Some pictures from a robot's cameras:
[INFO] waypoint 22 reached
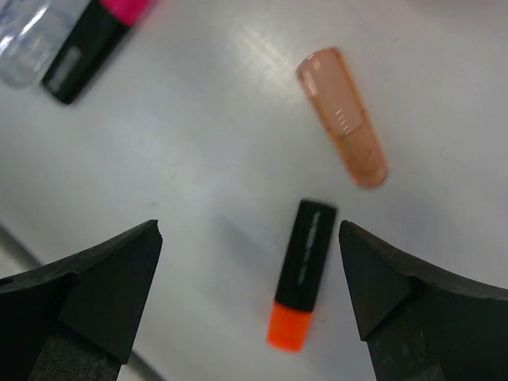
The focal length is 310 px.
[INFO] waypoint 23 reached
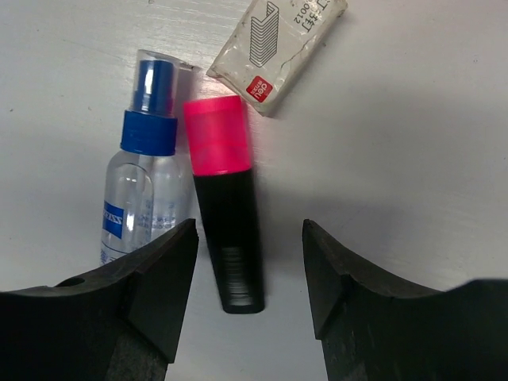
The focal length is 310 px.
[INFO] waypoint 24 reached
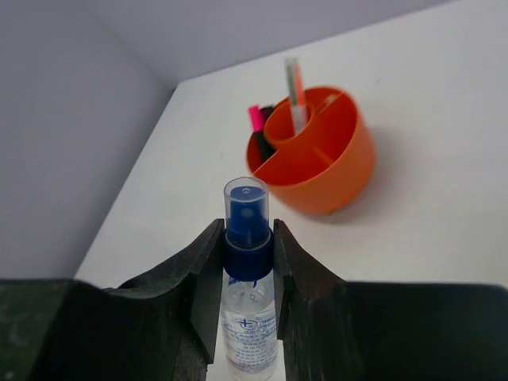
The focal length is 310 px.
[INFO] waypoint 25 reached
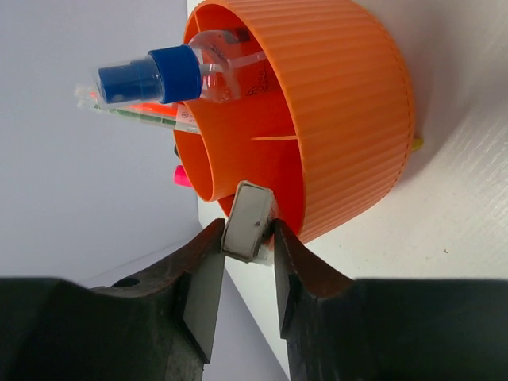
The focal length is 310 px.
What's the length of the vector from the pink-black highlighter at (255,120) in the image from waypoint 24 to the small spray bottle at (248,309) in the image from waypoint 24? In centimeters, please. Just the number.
29.5
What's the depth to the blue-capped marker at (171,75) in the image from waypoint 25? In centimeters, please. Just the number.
12.3
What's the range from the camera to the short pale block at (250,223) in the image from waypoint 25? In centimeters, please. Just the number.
13.2
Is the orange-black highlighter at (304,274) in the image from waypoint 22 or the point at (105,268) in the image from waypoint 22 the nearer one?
point at (105,268) in the image from waypoint 22
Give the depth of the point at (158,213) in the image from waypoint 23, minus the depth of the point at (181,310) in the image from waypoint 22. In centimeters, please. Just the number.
-10.2
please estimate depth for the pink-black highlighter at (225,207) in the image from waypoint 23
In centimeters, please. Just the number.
13.7
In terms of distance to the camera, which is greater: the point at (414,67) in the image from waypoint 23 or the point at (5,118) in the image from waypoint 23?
point at (5,118) in the image from waypoint 23
